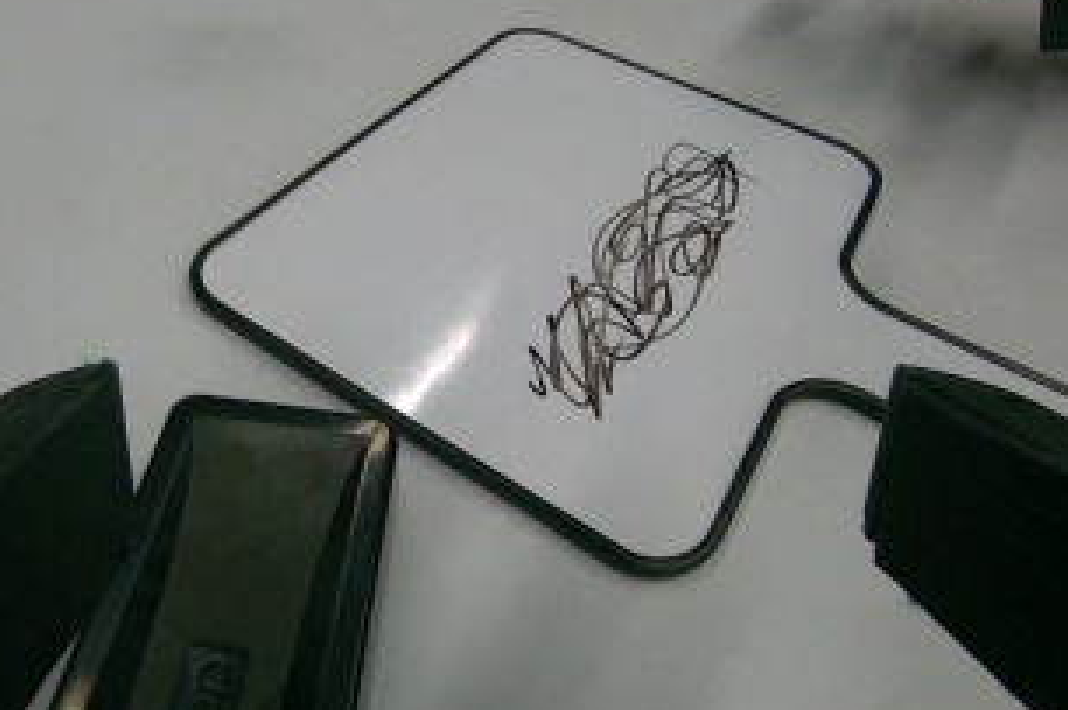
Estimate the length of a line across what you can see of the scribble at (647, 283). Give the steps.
Physical span ≈ 3.5 cm
Edges: (591, 250), (690, 309)
Span in pixels = √((690 - 591)² + (309 - 250)²) = 115 px
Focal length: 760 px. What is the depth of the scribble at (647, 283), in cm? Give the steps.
Depth = focal length × physical span / span in pixels = 760 × 3.5 / 115 = 23.1 cm
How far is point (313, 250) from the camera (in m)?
0.23
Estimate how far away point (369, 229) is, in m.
0.24
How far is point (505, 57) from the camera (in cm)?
31.8
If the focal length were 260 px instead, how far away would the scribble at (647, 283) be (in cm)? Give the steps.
Depth = focal length × physical span / span in pixels = 260 × 3.5 / 115 = 7.9 cm
